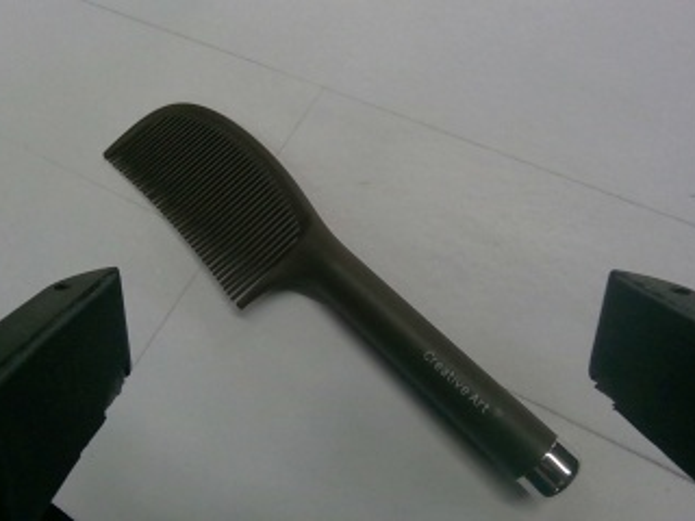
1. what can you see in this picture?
there's a dark comb with a silver tip on a pale surface, with two black gripper fingers at the sides.
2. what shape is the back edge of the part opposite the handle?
it's a smooth, rounded curve.
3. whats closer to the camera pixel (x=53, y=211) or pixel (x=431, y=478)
pixel (x=431, y=478)
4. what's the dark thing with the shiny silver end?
a comb with a handle
